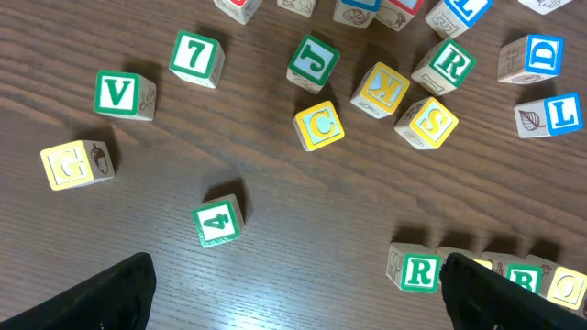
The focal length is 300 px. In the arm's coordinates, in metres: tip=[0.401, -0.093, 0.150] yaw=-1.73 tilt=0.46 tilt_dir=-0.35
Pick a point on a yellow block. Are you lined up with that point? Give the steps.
Yellow block: pixel (66, 163)
Spot straight below the gripper: (275, 204)
Gap right in the picture ≈ -0.151 m
Gap up in the picture ≈ 0.032 m
Picture right, in the arm's axes = (cos(yaw), sin(yaw)) = (cos(-1.73), sin(-1.73)) = (-0.159, -0.987)
Picture up, in the arm's axes = (-sin(yaw), cos(yaw)) = (0.987, -0.159)
Move = gap right * picture right + gap up * picture up = -0.151 * (-0.159, -0.987) + 0.032 * (0.987, -0.159) = (0.056, 0.144) m
Goal = tip + move = (0.401, -0.093) + (0.056, 0.144) = (0.457, 0.051) m
Length of the move = sqrt(0.056^2 + 0.144^2) = 0.155 m
Lined up (within 0.02 m)? 0.155 >= 0.02, so no
